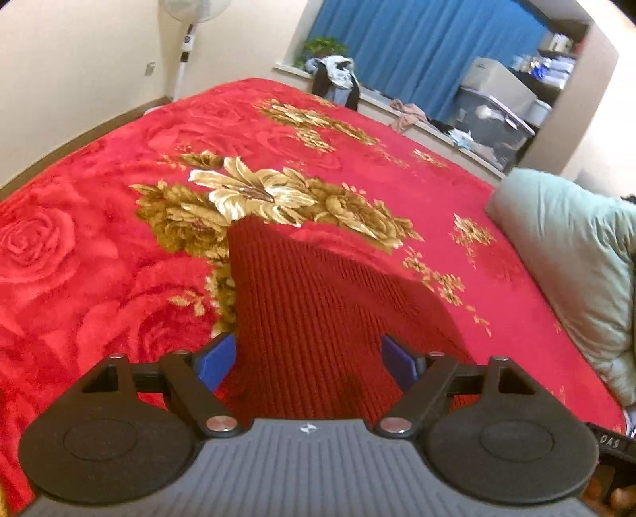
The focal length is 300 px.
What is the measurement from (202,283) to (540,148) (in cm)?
247.3

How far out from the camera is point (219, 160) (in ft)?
1.677

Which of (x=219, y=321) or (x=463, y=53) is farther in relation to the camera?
(x=463, y=53)

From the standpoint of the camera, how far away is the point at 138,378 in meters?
0.081

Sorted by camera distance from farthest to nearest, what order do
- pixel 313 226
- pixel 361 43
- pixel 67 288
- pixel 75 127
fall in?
pixel 361 43 > pixel 75 127 > pixel 313 226 > pixel 67 288

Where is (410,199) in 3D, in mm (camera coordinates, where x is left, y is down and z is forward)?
(-261, -172, 730)

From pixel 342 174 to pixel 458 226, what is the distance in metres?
0.363

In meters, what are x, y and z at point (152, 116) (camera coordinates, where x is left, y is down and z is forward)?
(0.376, -0.357, 0.570)

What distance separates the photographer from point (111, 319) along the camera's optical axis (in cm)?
23.3

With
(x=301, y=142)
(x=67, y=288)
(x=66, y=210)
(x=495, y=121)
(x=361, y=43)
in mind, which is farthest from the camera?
(x=361, y=43)

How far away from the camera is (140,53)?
1202 mm

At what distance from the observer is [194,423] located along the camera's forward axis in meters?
0.060

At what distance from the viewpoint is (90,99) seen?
103.3 cm

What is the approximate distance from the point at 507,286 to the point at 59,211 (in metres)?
0.902

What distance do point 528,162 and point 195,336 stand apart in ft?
8.142

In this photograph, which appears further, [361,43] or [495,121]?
[361,43]

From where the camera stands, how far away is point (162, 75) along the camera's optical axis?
152.9 centimetres

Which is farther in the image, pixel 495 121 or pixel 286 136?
pixel 495 121

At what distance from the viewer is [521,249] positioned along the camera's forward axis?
825mm

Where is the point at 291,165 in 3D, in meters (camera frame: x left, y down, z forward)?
(0.039, -0.213, 0.604)

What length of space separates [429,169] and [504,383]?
1.168m

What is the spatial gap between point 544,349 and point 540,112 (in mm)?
2260

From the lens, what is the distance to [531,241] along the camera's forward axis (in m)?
0.772
